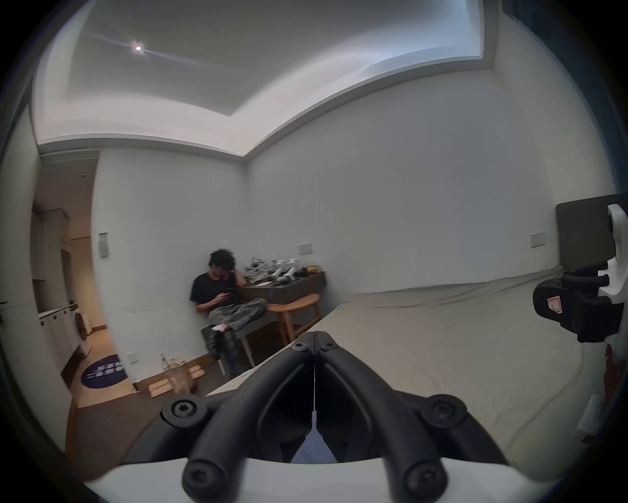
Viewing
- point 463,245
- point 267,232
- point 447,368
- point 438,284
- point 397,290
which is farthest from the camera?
point 267,232

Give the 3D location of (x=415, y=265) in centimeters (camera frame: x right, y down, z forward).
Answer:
(81.4, 10.5, 135.6)

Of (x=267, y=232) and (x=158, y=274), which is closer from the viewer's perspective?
(x=158, y=274)

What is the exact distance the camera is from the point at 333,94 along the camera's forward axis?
1.361 m

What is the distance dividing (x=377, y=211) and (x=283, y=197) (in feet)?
3.520

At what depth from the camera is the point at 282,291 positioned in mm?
1385

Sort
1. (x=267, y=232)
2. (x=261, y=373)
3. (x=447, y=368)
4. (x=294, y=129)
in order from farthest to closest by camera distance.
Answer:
(x=267, y=232)
(x=294, y=129)
(x=447, y=368)
(x=261, y=373)

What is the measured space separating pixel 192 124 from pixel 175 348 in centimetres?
242.3

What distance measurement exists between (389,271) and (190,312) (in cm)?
192.8

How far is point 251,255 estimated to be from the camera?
2264mm

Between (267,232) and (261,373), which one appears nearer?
(261,373)

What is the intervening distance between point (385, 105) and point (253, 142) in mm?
1676

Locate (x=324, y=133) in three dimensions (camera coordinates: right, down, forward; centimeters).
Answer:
(10.5, -120.9, 163.5)

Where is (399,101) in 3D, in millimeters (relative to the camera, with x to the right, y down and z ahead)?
(762, -1349, 1182)

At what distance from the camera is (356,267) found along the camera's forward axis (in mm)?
1651

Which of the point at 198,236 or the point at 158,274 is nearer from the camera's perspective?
the point at 158,274

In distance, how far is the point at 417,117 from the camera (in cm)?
113.9

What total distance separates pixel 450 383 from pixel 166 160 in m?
2.697

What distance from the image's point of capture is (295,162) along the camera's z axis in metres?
1.874

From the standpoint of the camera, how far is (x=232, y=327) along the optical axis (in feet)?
3.722

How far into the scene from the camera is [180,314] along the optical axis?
1.439 m

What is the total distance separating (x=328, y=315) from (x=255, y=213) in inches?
66.01

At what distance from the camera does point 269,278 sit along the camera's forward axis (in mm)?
1797
